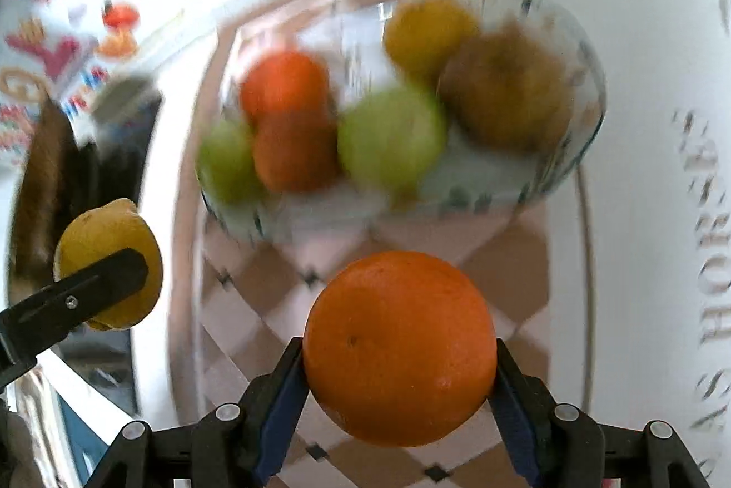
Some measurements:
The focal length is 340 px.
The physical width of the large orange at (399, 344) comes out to 57 mm.
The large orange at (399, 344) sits 85 mm from the camera.
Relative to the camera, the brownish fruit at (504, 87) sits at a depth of 126 mm.
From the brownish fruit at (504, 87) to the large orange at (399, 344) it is 111 mm.
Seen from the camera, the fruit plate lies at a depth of 179 mm.
